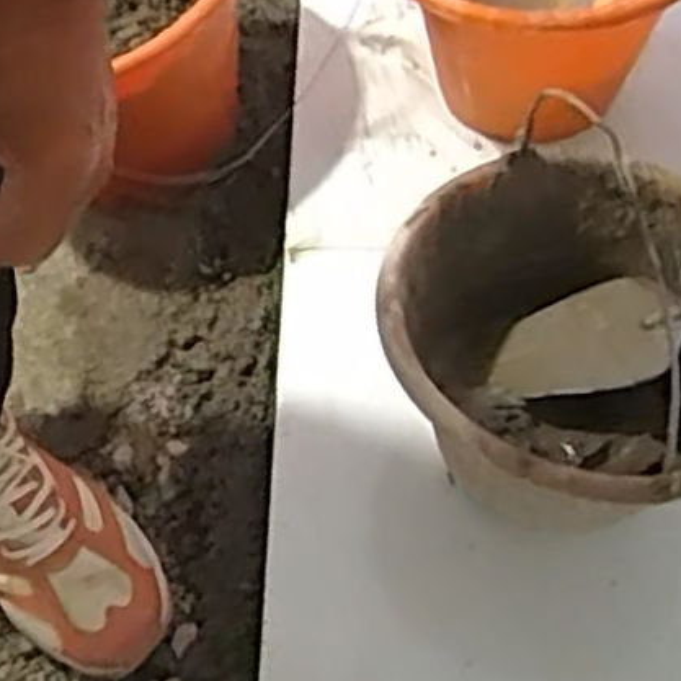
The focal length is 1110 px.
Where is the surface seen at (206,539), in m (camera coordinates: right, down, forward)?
(-0.098, 0.145, 0.796)

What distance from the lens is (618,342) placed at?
2.488 feet

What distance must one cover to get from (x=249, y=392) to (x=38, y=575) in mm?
228

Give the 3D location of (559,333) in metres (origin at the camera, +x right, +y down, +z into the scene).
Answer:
(0.148, -0.003, 0.773)

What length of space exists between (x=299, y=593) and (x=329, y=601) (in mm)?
25

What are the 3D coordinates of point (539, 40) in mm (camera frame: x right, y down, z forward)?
(157, -237, 929)

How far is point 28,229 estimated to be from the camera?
1.541ft

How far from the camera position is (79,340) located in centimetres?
92.1

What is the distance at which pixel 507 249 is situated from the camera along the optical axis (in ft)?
2.629

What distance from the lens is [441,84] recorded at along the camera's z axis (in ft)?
3.308

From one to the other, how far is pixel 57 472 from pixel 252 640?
182 millimetres

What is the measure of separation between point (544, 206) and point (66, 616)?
42.9 centimetres

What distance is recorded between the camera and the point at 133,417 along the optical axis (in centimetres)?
87.6

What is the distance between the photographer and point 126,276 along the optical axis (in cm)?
96.8

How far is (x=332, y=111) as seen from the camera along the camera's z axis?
40.58 inches

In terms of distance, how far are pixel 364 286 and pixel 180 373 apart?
164 mm

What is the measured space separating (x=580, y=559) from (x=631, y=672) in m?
0.079

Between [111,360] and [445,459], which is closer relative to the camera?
[445,459]

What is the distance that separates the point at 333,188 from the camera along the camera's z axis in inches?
38.24
